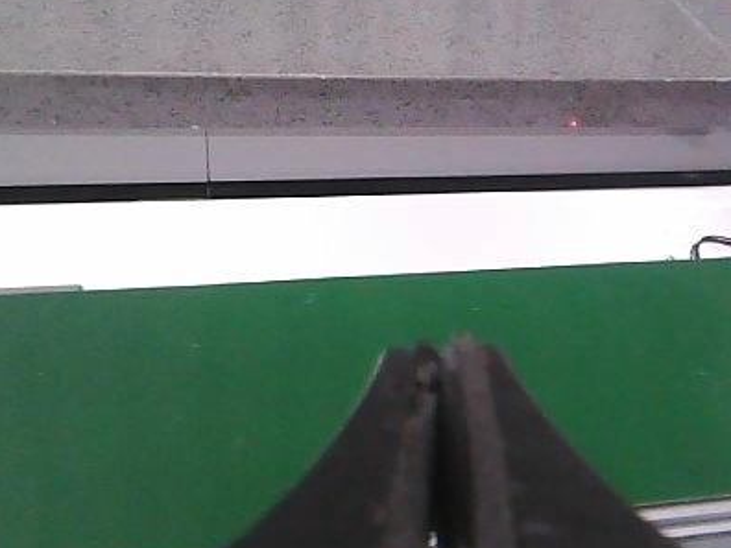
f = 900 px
- lens-to-surface at (617, 281) distance: 47 cm
- depth gap the surface at (314, 83) vs the surface at (268, 344): 16 cm
- range to the surface at (573, 242): 61 cm
